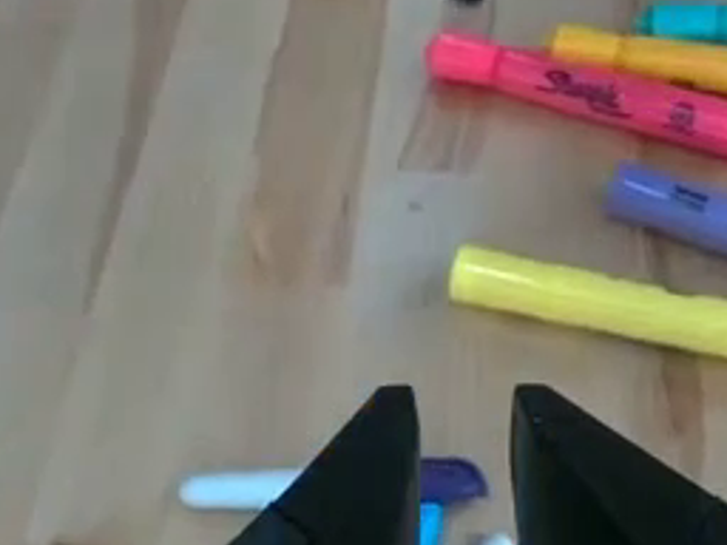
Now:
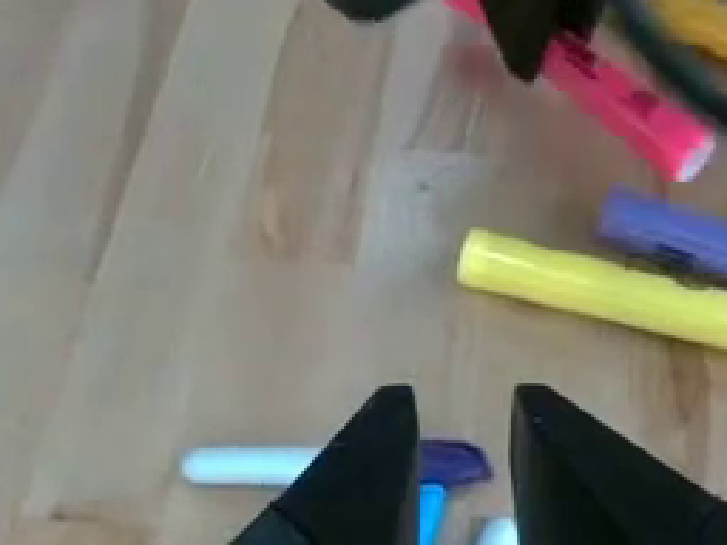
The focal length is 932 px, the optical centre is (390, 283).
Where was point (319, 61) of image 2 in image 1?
[307, 87]
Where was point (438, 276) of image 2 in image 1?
[431, 295]
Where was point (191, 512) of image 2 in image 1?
[190, 536]
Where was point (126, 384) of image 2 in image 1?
[124, 410]
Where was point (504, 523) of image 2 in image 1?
[501, 539]
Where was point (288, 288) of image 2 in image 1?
[282, 309]
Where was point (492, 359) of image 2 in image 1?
[486, 375]
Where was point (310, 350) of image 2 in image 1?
[306, 371]
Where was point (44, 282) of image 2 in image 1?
[41, 311]
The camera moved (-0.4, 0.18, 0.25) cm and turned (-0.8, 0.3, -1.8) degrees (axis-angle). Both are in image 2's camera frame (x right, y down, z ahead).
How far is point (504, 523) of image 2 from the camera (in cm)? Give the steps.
In image 1: (501, 539)
Lens distortion: small
Corrected for the turn = (501, 539) rotated by (0.8, -0.3, 1.8) degrees = (488, 528)
Disparity in x = 488 - 504 = -16 px
Pixels from centre = 488 - 390 = 98 px
Depth = (focal length × move right - pixels from centre × move ahead) / disparity = (932 × (-0.4) - 98 × 0.25) / (-16) = (-372.8 - 24.5) / (-16) = -397.3 / (-16) = 24.8 cm
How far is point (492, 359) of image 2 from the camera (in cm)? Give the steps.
In image 1: (486, 375)
Lens distortion: small
Corrected for the turn = (486, 375) rotated by (0.8, -0.3, 1.8) degrees = (478, 365)
Disparity in x = 478 - 492 = -14 px
Pixels from centre = 478 - 390 = 88 px
Depth = (focal length × move right - pixels from centre × move ahead) / disparity = (932 × (-0.4) - 88 × 0.25) / (-14) = (-372.8 - 22) / (-14) = -394.8 / (-14) = 28.2 cm
